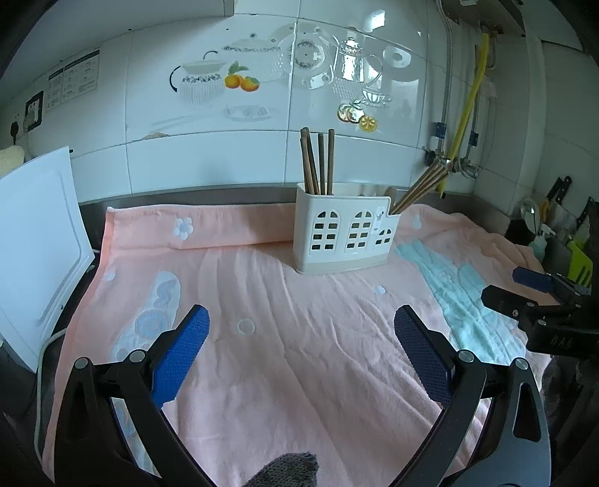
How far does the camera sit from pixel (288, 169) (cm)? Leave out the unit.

45.3

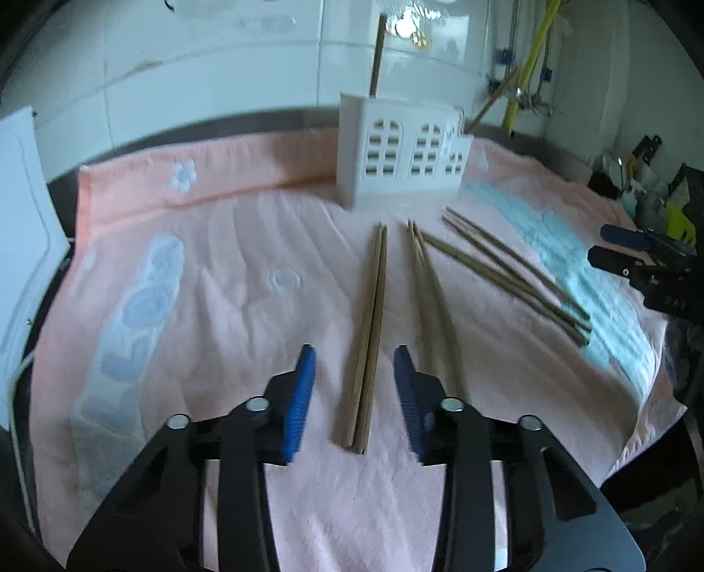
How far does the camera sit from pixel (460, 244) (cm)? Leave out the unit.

29.3

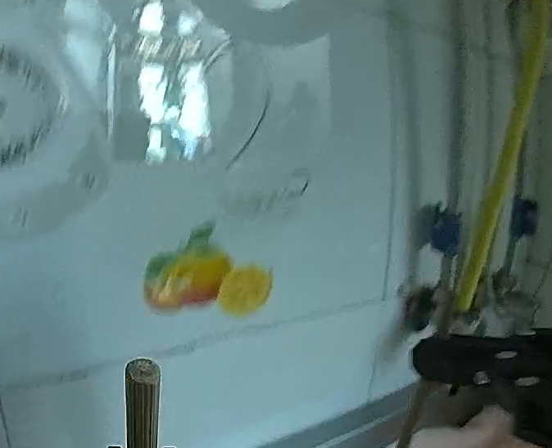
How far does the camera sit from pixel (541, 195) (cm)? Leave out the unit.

62.2

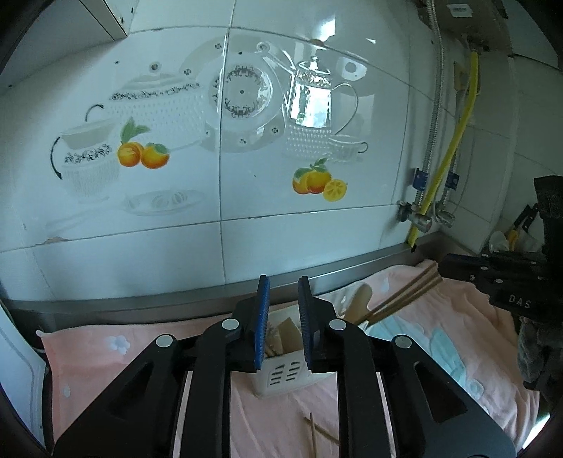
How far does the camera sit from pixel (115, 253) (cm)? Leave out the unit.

22.7

